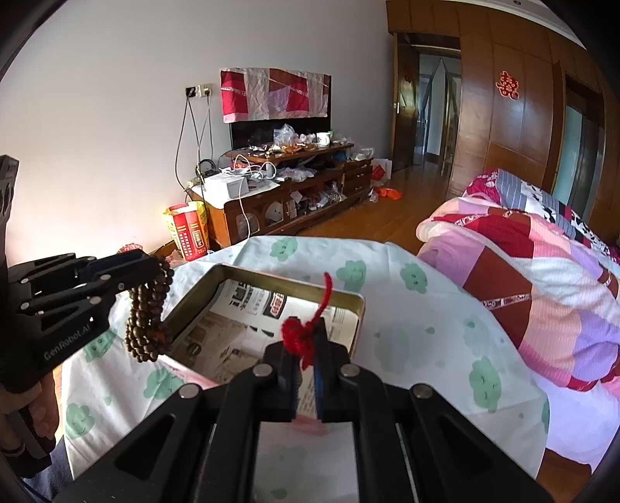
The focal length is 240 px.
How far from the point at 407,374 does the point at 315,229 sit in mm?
1486

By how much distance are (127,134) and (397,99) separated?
9.645 feet

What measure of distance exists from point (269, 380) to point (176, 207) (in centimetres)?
148.4

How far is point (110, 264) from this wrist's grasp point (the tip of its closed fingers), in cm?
14.6

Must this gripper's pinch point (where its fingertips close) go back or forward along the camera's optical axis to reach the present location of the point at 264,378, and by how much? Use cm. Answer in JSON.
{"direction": "back", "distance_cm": 5.5}

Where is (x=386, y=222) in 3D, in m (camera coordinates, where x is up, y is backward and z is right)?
(0.323, -1.769, 0.656)

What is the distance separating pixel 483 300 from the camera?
38.6 cm

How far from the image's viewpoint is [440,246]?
1.690 ft

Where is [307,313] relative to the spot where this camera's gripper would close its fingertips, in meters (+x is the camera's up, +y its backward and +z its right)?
(-0.025, -0.161, 0.005)

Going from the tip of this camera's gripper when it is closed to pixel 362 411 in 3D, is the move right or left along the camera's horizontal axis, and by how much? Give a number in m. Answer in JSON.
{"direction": "right", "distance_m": 0.017}

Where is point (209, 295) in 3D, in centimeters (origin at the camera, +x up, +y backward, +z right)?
(-4.2, -30.3, -12.6)

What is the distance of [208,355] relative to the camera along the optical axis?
23.8 centimetres

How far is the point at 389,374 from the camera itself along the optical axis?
220mm

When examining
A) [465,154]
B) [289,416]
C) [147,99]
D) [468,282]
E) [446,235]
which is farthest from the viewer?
[465,154]

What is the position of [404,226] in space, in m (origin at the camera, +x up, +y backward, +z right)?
(0.289, -1.732, 0.800)

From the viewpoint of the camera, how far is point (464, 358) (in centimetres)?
21.5

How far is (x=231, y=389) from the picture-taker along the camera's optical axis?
0.067m

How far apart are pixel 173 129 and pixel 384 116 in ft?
7.971

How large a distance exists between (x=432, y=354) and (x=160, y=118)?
1.545 metres

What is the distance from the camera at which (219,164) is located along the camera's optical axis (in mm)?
1402

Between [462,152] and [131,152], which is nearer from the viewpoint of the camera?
[131,152]

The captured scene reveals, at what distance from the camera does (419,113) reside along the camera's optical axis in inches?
115.66

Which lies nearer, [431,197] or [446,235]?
[446,235]

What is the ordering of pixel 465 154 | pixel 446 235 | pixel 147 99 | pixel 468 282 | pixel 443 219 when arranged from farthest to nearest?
pixel 465 154
pixel 147 99
pixel 443 219
pixel 446 235
pixel 468 282

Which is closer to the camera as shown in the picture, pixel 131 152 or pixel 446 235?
pixel 446 235

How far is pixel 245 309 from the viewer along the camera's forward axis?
0.297 m

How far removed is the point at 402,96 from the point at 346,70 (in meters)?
1.197
